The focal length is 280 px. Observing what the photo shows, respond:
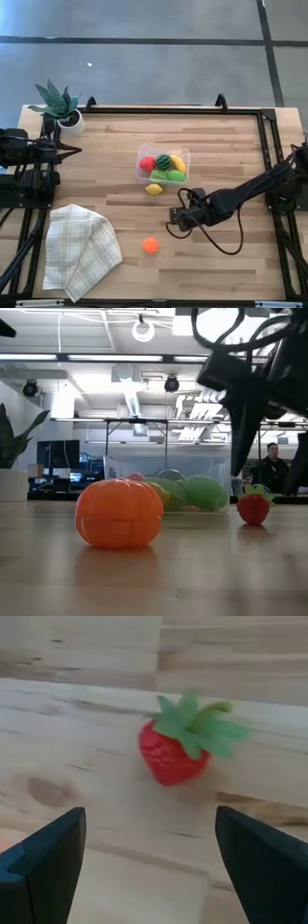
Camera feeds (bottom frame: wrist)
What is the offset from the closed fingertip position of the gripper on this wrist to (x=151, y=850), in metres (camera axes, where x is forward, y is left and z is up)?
(0.042, 0.001, -0.025)

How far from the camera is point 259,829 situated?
86mm

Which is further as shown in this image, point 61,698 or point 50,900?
point 61,698

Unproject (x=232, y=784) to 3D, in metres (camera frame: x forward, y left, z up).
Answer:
(0.133, -0.036, -0.007)

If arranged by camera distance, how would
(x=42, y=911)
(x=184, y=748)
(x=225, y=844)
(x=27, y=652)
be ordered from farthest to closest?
(x=27, y=652) > (x=184, y=748) > (x=225, y=844) > (x=42, y=911)

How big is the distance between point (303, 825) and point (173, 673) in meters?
0.088

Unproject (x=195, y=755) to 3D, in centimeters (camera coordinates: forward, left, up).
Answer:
(12.7, -1.8, 0.6)

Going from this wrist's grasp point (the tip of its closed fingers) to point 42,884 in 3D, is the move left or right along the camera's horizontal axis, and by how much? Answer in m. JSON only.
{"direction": "left", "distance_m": 0.025}

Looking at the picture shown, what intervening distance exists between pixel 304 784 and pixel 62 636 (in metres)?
0.137

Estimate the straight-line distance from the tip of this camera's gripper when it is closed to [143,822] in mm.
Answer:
41

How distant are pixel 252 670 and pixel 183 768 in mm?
51

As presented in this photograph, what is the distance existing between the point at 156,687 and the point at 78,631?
51 millimetres

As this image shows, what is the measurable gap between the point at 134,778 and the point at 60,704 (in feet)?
0.193

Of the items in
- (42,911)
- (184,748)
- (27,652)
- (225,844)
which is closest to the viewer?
(42,911)

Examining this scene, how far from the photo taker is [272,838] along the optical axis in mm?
80

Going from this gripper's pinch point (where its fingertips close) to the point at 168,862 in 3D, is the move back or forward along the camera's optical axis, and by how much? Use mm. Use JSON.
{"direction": "forward", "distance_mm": 40}

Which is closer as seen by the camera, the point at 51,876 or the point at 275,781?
the point at 51,876

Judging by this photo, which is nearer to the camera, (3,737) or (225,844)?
(225,844)

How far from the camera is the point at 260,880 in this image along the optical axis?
0.260 feet

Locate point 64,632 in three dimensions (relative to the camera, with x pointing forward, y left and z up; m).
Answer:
(0.141, 0.047, 0.072)

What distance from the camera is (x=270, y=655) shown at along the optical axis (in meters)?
0.119

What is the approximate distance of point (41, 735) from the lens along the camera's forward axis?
0.157 m

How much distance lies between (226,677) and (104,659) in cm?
6.0

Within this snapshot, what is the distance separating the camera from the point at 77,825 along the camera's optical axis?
0.293 feet

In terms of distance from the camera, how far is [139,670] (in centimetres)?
13.5

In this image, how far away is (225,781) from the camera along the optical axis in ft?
0.439

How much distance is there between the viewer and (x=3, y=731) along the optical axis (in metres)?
0.164
